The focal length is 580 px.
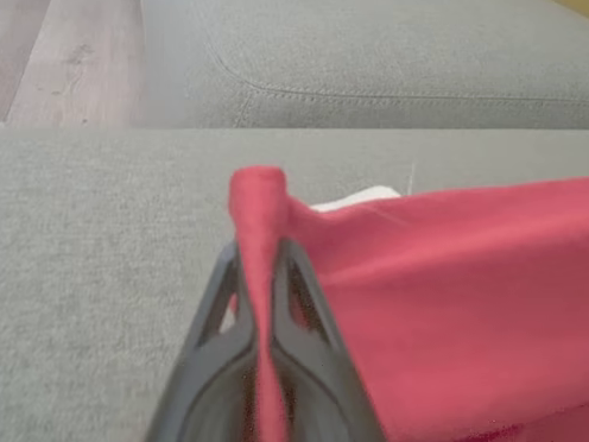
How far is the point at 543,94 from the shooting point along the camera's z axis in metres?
0.55

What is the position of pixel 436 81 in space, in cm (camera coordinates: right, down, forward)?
(12.6, -12.4, 52.1)

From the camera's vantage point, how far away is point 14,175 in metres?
0.24

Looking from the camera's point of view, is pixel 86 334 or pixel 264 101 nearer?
pixel 86 334

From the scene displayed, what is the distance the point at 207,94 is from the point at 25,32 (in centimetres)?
115.6

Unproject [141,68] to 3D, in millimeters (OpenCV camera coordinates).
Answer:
(-356, -357, 1338)

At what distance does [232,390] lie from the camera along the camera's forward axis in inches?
2.94

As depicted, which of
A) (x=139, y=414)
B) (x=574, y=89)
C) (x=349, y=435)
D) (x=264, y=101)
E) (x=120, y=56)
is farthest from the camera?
(x=120, y=56)

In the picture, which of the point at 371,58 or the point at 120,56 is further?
the point at 120,56

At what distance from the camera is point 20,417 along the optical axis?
14.2cm

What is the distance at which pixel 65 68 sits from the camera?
127.4 centimetres

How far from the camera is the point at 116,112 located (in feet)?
3.69

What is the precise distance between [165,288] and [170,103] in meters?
0.46

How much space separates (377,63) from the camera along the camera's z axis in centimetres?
51.8

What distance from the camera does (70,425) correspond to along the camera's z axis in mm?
143

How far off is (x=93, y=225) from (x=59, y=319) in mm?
50

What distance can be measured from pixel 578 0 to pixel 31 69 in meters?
1.07

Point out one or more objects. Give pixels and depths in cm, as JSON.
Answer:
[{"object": "long sofa", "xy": [425, 19], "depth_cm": 59.8}]
